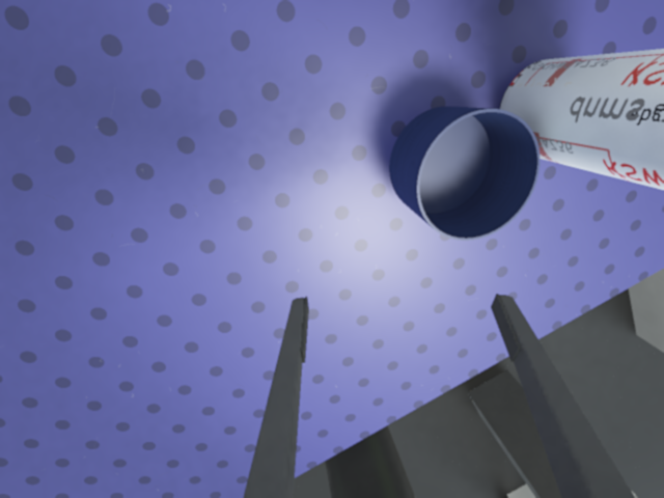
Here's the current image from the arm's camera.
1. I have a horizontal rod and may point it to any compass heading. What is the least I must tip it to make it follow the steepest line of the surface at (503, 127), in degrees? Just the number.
89
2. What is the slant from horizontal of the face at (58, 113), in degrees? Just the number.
0
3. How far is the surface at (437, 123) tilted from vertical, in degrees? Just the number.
1
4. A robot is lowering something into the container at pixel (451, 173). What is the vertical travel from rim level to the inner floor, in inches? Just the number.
1.6
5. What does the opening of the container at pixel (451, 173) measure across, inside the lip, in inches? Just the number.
2.5
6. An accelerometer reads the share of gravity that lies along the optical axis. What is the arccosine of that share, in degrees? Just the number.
26
